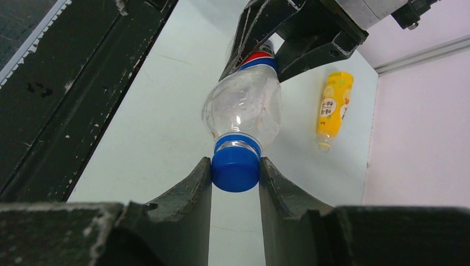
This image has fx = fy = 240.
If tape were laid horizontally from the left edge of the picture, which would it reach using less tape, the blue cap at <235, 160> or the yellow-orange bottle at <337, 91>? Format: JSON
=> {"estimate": "the blue cap"}
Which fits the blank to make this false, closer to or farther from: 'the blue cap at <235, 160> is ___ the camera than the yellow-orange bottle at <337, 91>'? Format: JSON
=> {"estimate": "farther from"}
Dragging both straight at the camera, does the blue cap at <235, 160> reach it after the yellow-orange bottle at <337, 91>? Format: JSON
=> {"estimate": "no"}
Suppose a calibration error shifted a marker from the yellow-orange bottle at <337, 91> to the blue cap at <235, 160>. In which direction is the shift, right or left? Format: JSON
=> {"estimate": "left"}
